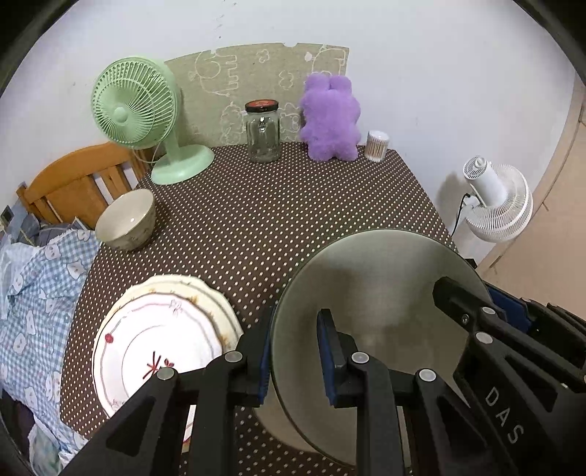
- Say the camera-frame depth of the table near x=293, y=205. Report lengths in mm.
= 392
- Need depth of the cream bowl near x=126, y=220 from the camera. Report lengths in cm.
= 32.3
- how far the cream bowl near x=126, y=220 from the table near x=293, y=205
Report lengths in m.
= 0.312
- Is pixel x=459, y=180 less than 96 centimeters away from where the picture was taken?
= yes
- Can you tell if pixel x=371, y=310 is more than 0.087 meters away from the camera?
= yes
